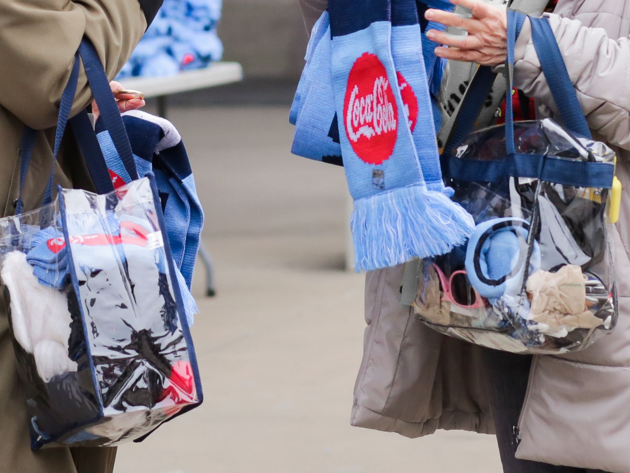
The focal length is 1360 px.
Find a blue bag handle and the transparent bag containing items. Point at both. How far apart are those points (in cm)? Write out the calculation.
Blue bag handle: pixel (527, 160), depth ≈ 225.1 cm
Transparent bag containing items: pixel (95, 304), depth ≈ 215.2 cm
Difference across the image ≈ 73.8 cm
Depth difference = 225.1 - 215.2 = 9.9 cm
Total distance = sqrt(difference across the image^2 + depth difference^2) = sqrt(73.8^2 + 9.9^2) = 74.5 cm
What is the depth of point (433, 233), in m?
2.232
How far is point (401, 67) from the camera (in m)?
2.305
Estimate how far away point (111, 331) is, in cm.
215.4
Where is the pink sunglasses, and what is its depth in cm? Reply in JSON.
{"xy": [459, 289], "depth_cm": 227.5}
